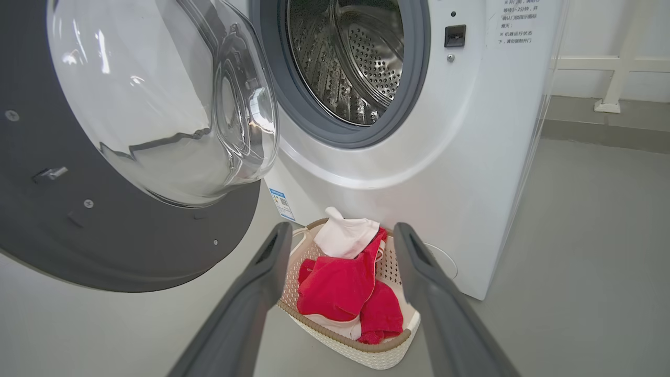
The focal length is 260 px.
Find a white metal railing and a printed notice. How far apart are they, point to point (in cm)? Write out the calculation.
White metal railing: pixel (617, 62), depth ≈ 76.6 cm
Printed notice: pixel (517, 19), depth ≈ 24.0 cm
Offset across the image ≈ 76.3 cm
Depth offset = 76.6 - 24.0 = 52.6 cm
Distance = sqrt(offset across the image^2 + depth offset^2) = sqrt(76.3^2 + 52.6^2) = 92.7 cm
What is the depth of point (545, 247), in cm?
57.7
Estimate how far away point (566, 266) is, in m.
0.530
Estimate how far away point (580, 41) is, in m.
0.837
